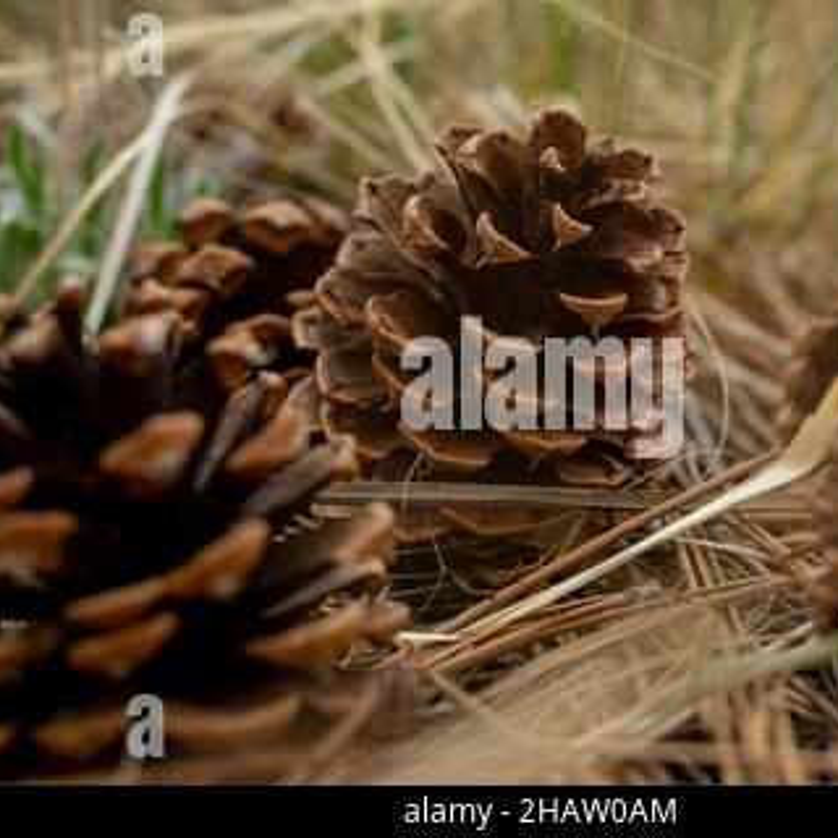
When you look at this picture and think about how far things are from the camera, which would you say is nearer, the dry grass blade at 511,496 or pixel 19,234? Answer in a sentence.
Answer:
Depth-wise, of the dry grass blade at 511,496 and pixel 19,234, the nearer is the dry grass blade at 511,496.
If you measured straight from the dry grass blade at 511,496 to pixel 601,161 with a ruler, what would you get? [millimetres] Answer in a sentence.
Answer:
The segment joining the dry grass blade at 511,496 and pixel 601,161 has a length of 68 mm.
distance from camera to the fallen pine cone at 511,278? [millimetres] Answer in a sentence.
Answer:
The camera sees the fallen pine cone at 511,278 at a depth of 413 mm.
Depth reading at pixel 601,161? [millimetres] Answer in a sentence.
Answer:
Pixel 601,161 is at a depth of 416 mm.
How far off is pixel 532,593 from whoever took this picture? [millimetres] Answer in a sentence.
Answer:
Pixel 532,593 has a depth from the camera of 410 mm.
